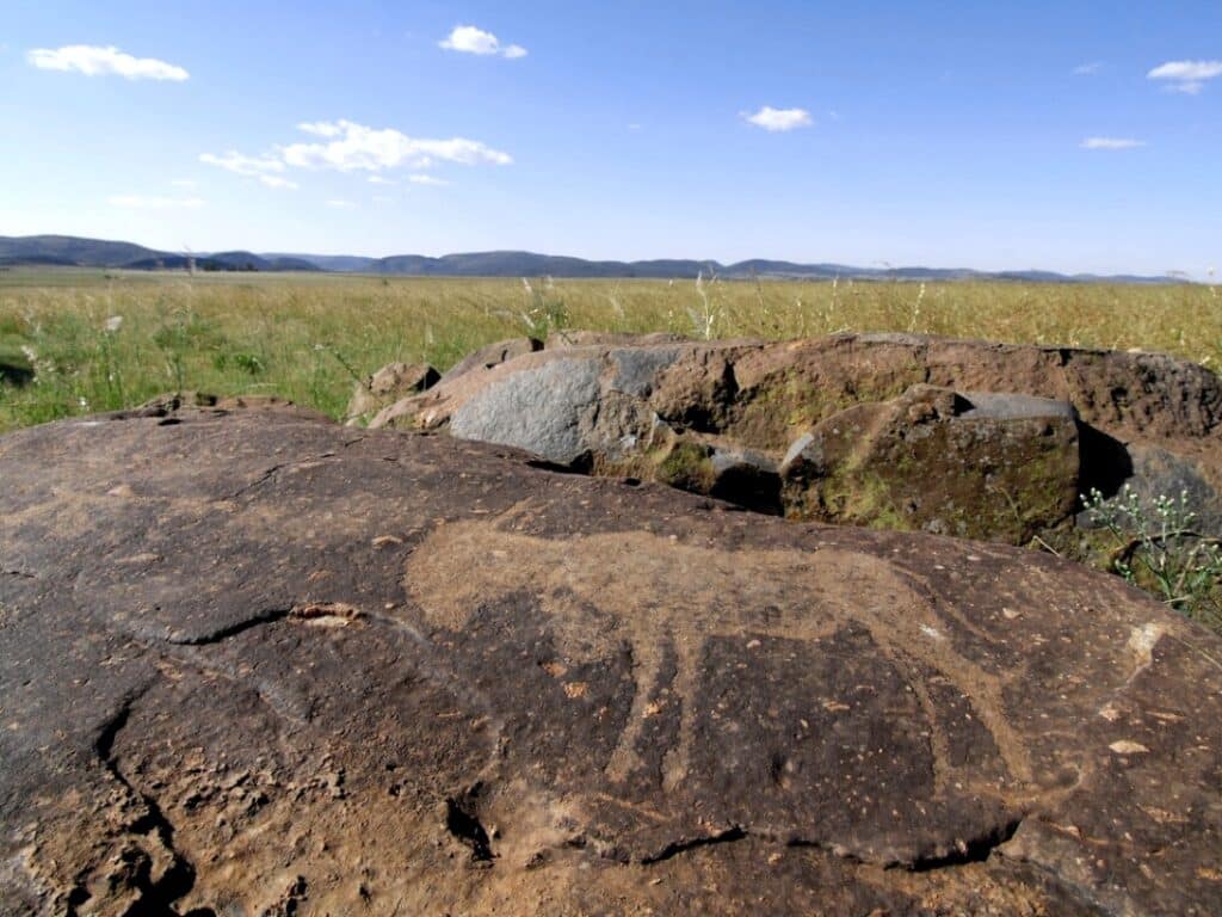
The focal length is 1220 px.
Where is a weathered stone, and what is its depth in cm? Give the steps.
Pixel: (939, 466)
Opposite edges: (781, 468), (1077, 463)
Apparent size = sqrt((1077 - 781)^2 + (468 - 463)^2) = 296 px
Physical size: about 45.4 cm
Distance = focal length * physical size / apparent size = 1220 * 45.4 / 296 = 187.1 cm
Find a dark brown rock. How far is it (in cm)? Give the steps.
Pixel: (388, 389)
Opposite edges: (344, 413), (431, 367)
Apparent size = sqrt((431 - 344)^2 + (413 - 367)^2) = 98 px
Physical size: about 23.3 cm
Distance = focal length * physical size / apparent size = 1220 * 23.3 / 98 = 290.1 cm
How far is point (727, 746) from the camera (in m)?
1.247
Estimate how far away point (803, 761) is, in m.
1.235
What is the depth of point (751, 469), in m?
2.016
